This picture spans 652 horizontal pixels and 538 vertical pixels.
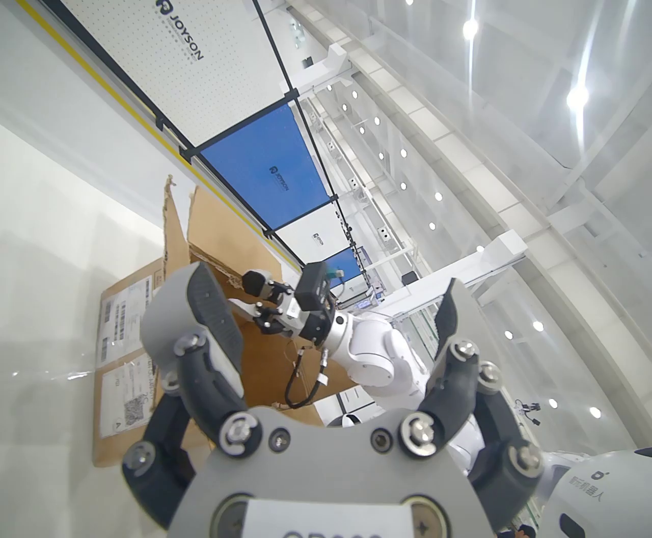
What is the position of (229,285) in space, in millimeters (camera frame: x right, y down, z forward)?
(-188, 30, 443)

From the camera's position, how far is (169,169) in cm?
185.1

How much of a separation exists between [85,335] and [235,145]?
2.40 meters

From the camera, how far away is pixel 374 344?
38.1 centimetres

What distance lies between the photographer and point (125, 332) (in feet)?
0.98

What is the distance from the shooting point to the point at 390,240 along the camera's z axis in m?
6.93

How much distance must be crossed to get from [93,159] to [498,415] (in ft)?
6.13

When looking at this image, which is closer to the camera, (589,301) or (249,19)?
(249,19)

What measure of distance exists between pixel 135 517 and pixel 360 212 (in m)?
7.11

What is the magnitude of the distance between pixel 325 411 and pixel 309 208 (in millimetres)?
2471

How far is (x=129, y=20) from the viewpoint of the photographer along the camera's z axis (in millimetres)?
1330

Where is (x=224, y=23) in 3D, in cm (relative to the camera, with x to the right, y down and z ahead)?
(-73.1, -165.0, 151.7)

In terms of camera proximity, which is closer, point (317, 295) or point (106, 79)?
point (317, 295)

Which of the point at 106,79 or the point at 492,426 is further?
the point at 106,79

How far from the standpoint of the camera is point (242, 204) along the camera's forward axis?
2848 millimetres

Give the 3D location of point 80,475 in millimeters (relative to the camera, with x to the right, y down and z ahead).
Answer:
(-275, 224, 233)

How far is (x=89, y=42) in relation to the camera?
133.9 cm

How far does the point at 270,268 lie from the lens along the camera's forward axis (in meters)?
0.58

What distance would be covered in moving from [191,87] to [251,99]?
45.2 cm

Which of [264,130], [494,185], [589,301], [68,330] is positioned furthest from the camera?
[494,185]

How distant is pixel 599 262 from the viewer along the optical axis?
3.83m

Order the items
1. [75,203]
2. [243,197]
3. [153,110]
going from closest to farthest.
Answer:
[75,203] < [153,110] < [243,197]

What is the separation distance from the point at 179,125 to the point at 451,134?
17.613 feet
